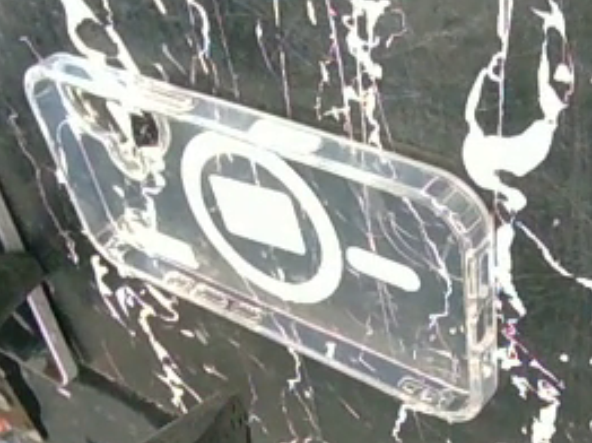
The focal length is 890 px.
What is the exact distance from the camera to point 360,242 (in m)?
0.23

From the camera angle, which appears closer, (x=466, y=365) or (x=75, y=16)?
(x=466, y=365)

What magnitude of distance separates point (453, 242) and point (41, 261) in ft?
0.75

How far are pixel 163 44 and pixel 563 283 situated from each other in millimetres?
120

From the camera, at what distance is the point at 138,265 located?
322 millimetres

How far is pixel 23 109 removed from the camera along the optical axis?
0.31 m

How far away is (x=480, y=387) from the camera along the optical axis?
8.47 inches

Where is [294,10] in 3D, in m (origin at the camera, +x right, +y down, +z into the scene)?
(0.001, -0.045, 0.199)

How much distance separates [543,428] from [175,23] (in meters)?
0.14

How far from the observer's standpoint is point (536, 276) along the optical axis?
0.19 m

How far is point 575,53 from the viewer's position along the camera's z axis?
156 millimetres

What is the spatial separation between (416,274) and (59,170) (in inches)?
5.98

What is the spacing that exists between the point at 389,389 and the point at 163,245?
0.323ft

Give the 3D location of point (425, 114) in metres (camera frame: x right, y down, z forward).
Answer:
(0.028, -0.023, 0.189)

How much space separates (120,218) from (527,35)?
0.19 metres

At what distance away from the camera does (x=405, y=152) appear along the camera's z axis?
201 millimetres

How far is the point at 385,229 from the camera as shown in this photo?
0.719ft

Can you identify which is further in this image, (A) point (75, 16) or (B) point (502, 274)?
(A) point (75, 16)

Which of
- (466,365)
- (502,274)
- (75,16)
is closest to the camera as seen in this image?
(502,274)

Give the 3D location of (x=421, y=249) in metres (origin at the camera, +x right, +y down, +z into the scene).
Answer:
(0.031, 0.007, 0.215)

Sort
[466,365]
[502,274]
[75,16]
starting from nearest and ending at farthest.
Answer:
[502,274] < [466,365] < [75,16]

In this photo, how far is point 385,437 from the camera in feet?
0.92
